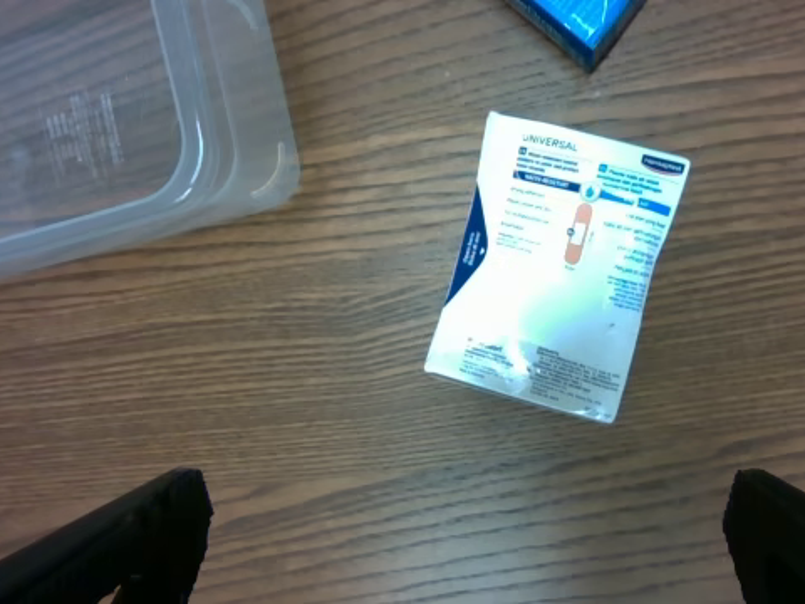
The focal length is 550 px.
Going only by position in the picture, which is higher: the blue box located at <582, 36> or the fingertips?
the blue box located at <582, 36>
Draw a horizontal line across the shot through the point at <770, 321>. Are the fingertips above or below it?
below
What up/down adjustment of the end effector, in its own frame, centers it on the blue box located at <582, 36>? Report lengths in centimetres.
7.7 cm up
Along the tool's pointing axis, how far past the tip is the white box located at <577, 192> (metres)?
about 0.136 m
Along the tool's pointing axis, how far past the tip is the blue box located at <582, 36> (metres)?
about 0.165 m
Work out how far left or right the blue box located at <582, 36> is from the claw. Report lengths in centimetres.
4.7 cm to the right
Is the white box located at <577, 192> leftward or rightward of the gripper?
right
